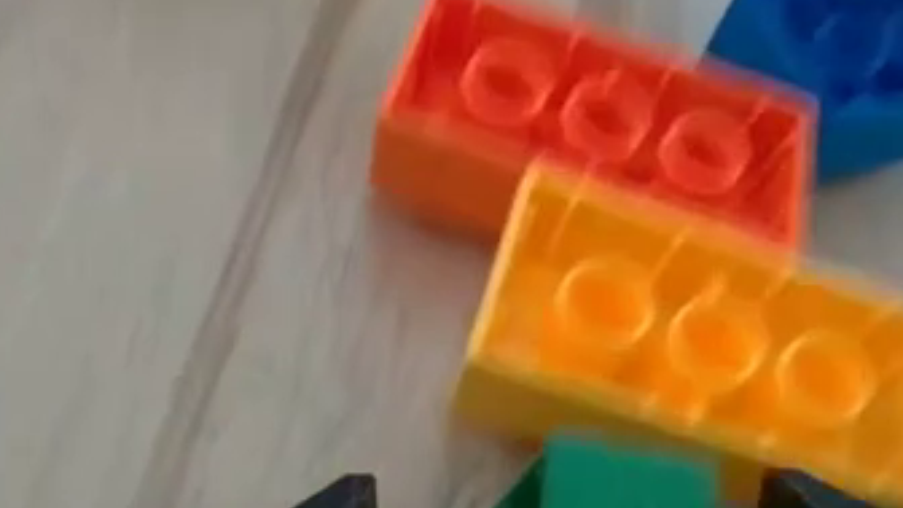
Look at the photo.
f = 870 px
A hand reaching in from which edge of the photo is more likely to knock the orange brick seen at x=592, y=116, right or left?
right
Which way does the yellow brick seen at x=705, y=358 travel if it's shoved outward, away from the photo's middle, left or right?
right
